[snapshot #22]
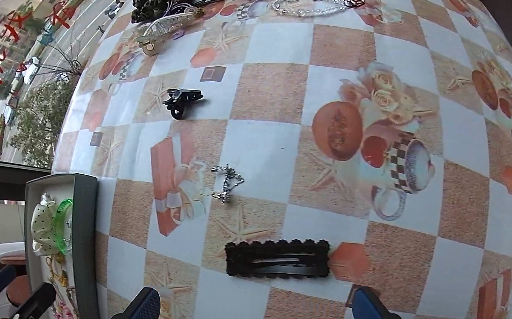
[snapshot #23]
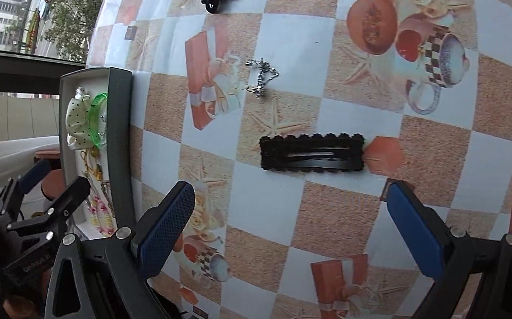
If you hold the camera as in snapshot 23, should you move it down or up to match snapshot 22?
up
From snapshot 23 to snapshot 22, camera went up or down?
up
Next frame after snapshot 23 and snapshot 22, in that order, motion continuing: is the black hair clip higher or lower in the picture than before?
lower
